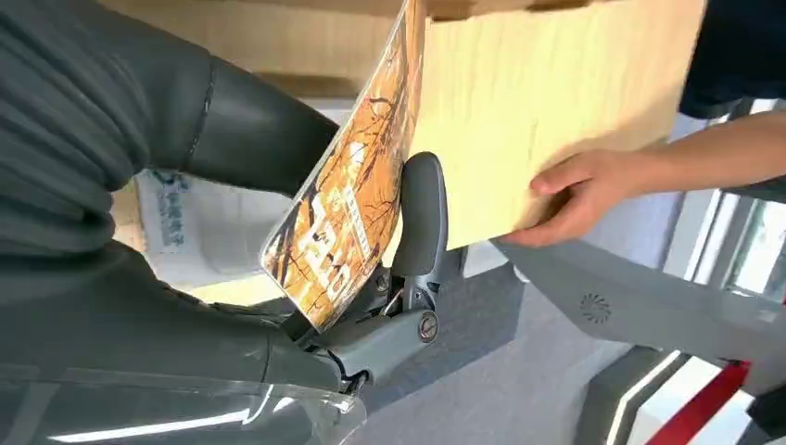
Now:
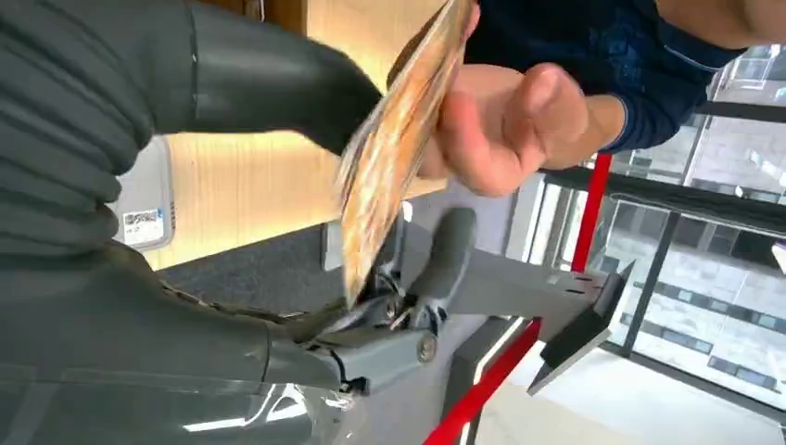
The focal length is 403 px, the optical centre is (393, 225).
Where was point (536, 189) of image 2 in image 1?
[709, 198]
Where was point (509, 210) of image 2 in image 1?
[670, 220]
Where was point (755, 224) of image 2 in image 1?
out of view
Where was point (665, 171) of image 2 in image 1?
out of view
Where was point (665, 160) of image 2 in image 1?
out of view
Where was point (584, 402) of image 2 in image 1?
out of view
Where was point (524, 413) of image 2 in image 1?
out of view
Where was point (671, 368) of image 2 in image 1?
out of view
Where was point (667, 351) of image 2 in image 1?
out of view
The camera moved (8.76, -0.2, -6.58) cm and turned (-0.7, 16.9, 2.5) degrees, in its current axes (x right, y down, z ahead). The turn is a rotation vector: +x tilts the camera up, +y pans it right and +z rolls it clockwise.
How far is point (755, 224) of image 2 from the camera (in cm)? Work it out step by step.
In image 1: out of view, so can't triangulate
Estimated depth ~ 256.4 cm
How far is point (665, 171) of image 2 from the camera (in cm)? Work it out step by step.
In image 1: out of view, so can't triangulate
Estimated depth ~ 326.7 cm
